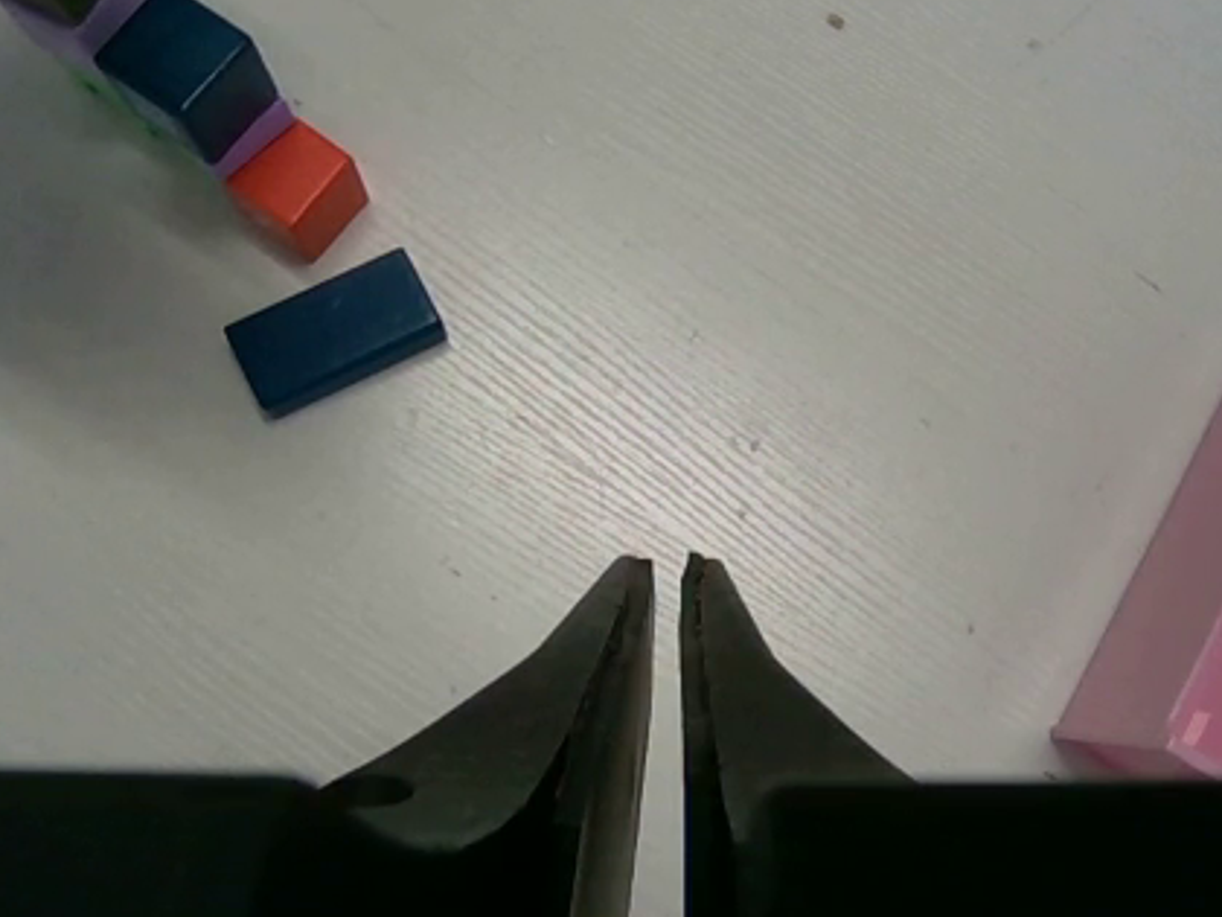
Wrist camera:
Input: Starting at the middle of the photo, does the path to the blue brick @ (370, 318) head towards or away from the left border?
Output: towards
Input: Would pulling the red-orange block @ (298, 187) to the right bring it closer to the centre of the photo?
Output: yes
